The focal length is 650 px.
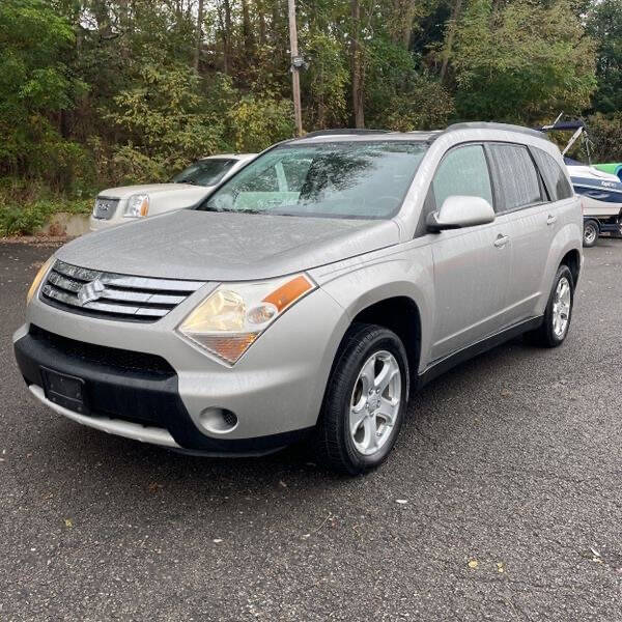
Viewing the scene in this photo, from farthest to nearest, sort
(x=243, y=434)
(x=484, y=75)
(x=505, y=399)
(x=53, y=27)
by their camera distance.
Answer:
1. (x=484, y=75)
2. (x=53, y=27)
3. (x=505, y=399)
4. (x=243, y=434)

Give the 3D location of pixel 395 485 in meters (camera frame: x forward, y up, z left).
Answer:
(3.19, -0.86, -0.42)

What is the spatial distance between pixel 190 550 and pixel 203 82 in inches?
604

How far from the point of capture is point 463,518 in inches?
114

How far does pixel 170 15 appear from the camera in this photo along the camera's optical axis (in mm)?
16922

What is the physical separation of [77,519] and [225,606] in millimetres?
897

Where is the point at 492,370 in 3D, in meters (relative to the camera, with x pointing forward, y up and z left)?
(4.99, -0.46, -1.40)

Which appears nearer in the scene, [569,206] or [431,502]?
[431,502]

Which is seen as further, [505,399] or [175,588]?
[505,399]

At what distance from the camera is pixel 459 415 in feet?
13.5

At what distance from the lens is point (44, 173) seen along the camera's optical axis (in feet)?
45.1

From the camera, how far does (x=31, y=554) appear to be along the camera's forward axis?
260 cm

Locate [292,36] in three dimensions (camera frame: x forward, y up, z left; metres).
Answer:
(14.76, 6.25, 0.41)

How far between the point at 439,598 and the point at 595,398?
254cm

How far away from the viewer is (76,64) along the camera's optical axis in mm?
14672

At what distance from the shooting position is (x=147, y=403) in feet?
8.75

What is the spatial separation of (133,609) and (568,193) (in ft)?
15.4

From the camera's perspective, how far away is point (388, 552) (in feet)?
8.66

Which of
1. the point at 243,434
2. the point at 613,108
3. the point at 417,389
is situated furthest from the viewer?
the point at 613,108

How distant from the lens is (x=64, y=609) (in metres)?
2.29

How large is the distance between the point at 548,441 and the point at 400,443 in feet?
2.82

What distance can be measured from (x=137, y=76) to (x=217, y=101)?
2.00m

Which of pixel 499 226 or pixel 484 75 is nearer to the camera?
pixel 499 226
